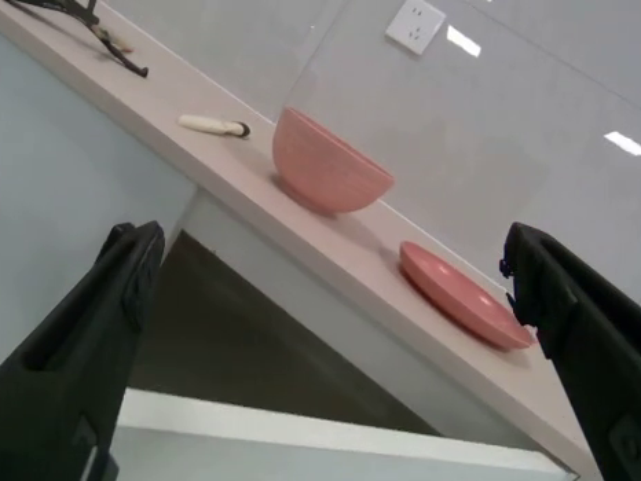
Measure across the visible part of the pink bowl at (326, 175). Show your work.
True size ≈ 11.5 cm
Edge pixels: (274, 139), (368, 204)
Size in the image = √((368 − 274)² + (204 − 139)²) = 114 px
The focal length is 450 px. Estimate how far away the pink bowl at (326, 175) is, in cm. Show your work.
Depth = focal length × true size ÷ size in the image = 450 × 11.5 ÷ 114 = 45.4 cm
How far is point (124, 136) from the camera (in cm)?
40.4
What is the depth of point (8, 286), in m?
0.483
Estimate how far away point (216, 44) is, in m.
0.946
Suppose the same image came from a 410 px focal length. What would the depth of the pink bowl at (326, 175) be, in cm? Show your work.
Depth = focal length × true size ÷ size in the image = 410 × 11.5 ÷ 114 = 41.4 cm
